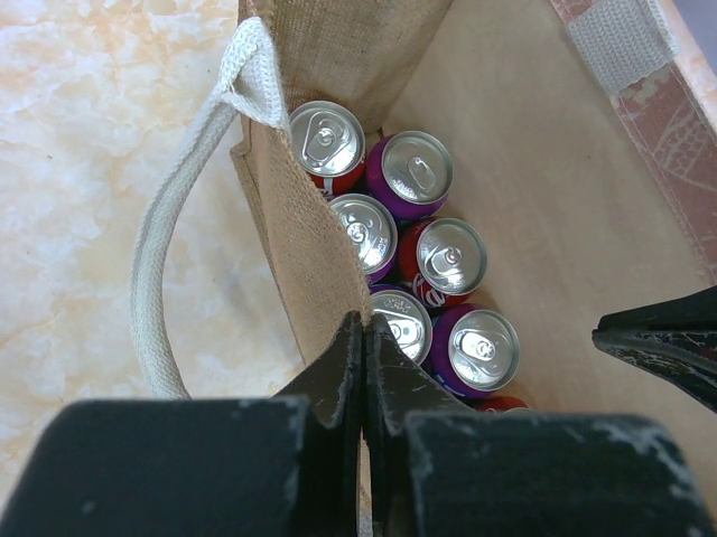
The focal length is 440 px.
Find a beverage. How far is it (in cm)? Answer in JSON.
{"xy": [327, 133], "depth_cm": 28.5}
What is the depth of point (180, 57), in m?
0.39
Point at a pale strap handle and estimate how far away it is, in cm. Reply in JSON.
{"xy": [248, 88], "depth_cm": 13.5}
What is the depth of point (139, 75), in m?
0.37
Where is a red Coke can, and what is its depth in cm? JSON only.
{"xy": [441, 251], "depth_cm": 29.1}
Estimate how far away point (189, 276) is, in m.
0.35
